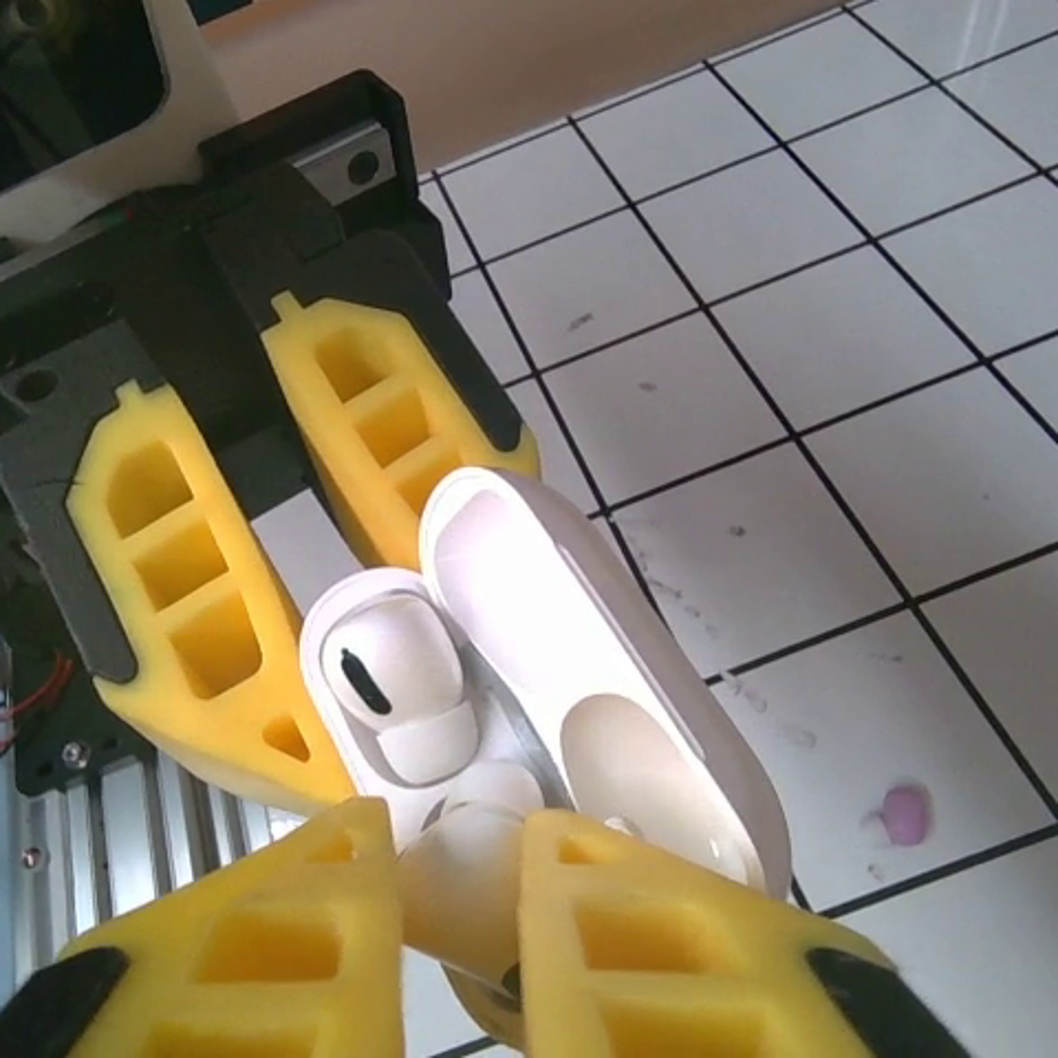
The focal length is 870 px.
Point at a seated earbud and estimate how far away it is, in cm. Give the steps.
Position in the image: (393, 671)
Opposite edges: (363, 609), (447, 776)
Span in the image = sqrt((447 - 363)^2 + (776 - 609)^2) = 187 px
Real span ≈ 2.1 cm
Depth = focal length * real span / span in the image = 870 * 2.1 / 187 = 9.8 cm
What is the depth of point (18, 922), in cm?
39.4
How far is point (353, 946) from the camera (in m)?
0.064
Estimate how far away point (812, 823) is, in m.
0.339
